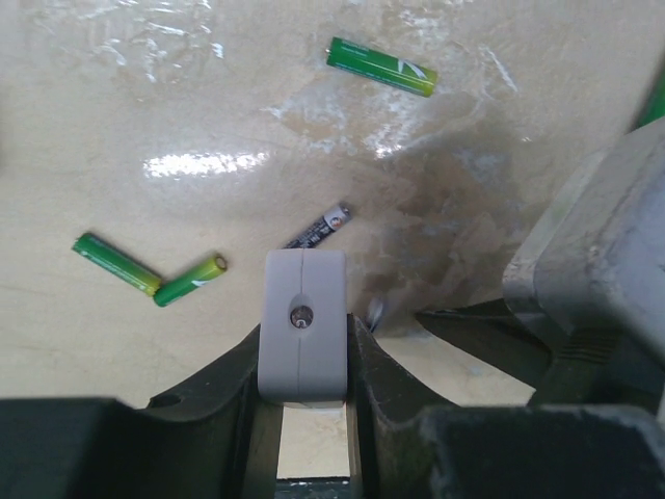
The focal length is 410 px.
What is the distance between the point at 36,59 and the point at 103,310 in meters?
0.127

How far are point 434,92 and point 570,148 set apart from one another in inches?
2.64

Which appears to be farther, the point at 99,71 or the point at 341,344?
the point at 99,71

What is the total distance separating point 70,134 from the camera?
0.175 m

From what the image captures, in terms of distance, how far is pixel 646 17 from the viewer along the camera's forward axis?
0.152 m

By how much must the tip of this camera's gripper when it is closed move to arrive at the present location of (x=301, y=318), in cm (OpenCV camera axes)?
(0.0, -1.0, -5.7)

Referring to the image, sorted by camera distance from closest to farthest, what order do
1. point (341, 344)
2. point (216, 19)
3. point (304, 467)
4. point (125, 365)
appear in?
point (341, 344) → point (216, 19) → point (125, 365) → point (304, 467)

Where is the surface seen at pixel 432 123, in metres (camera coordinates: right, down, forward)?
(0.040, -0.055, 0.172)

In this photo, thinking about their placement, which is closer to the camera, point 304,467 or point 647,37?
point 647,37

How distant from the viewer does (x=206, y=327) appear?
230mm

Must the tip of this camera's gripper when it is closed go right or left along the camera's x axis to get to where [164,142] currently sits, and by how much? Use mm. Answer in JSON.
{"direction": "left", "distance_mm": 68}

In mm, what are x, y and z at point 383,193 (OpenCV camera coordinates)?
(21, -27, 189)

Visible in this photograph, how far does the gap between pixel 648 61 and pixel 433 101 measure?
0.280ft

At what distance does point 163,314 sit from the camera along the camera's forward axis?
0.739 ft

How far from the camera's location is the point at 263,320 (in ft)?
0.301

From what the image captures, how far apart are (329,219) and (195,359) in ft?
0.418

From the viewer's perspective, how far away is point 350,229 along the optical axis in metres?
0.198

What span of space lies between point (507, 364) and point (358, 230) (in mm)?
92

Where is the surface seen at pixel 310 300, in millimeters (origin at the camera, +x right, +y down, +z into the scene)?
(-7, 11, 91)

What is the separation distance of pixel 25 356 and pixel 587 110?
12.86 inches

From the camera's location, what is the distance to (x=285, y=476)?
305 millimetres

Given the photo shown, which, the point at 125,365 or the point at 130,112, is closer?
the point at 130,112

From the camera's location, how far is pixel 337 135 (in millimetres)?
175

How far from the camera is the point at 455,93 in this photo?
16.6cm

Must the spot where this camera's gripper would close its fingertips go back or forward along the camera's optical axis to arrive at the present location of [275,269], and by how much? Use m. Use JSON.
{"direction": "back", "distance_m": 0.054}

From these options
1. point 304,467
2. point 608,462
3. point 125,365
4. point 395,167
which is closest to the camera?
point 608,462

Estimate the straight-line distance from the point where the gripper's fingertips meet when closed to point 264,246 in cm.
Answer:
6.8
